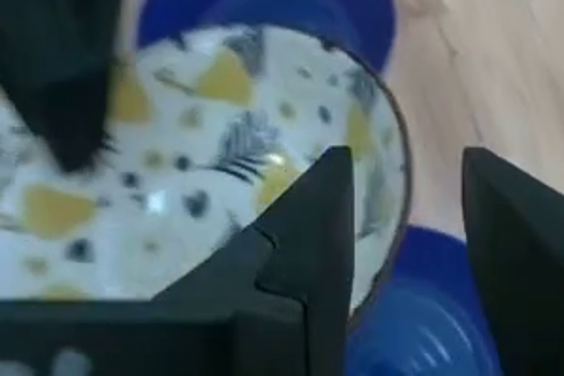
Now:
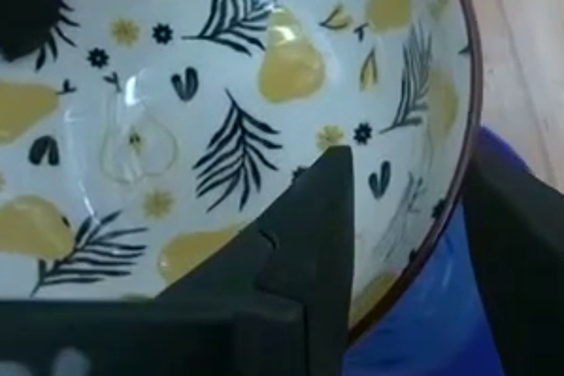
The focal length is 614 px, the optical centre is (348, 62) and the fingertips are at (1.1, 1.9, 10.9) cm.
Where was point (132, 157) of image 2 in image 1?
[149, 261]
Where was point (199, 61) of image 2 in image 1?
[208, 186]
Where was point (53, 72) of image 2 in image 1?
[95, 189]
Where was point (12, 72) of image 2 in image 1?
[67, 184]
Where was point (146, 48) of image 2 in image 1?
[168, 174]
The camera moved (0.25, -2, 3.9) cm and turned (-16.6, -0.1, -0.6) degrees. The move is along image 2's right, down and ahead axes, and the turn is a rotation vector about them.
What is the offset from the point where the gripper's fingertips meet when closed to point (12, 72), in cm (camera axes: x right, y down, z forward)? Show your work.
In image 1: (67, 184)
Lens distortion: small
With the camera's turn undone = (67, 184) rotated by (16.6, 0.1, 0.6) degrees = (72, 1)
Shift in y = 1 - 72 = -71 px
Pixels from centre = 1 - 62 = -61 px
Depth = (focal length * move down - pixels from centre * move ahead) / shift = (614 * (-2) - (-61) * 3.9) / (-71) = (-1228 - (-237.9)) / (-71) = -990.1 / (-71) = 13.9 cm
Right of the camera = (x - centre x) * depth / focal length = (12 - 348) * 13.9 / 614 = -7.6 cm
Down from the camera = (y - centre y) * depth / focal length = (72 - 62) * 13.9 / 614 = 0.2 cm
Offset = (right, down, depth) - fingertips = (-7.6, 0.2, 13.9) - (1.1, 1.9, 10.9) = (-8.7, -1.7, 3.0) cm
Between the fingers? no
